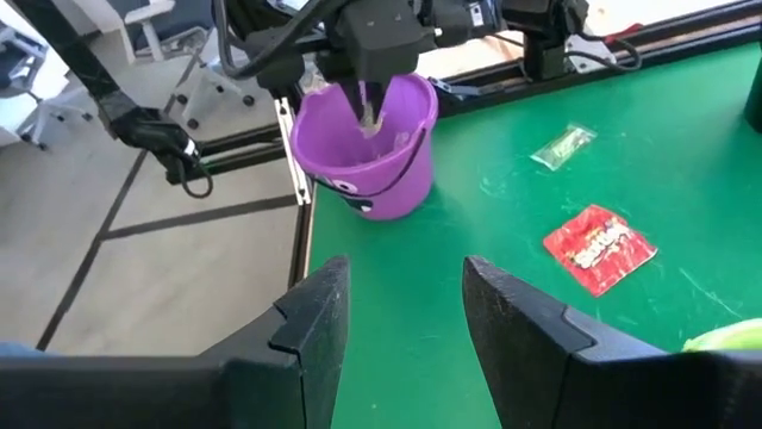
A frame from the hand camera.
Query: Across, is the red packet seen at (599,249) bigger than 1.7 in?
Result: yes
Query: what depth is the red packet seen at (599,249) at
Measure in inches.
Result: 15.2 in
